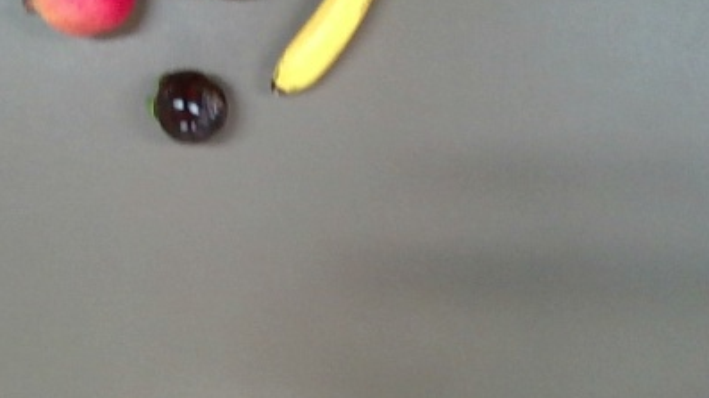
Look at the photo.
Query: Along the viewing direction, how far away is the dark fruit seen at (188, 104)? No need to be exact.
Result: Approximately 54 cm.
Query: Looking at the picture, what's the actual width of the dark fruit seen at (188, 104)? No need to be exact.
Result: Approximately 6 cm.
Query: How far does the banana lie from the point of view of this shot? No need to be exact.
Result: Approximately 54 cm.
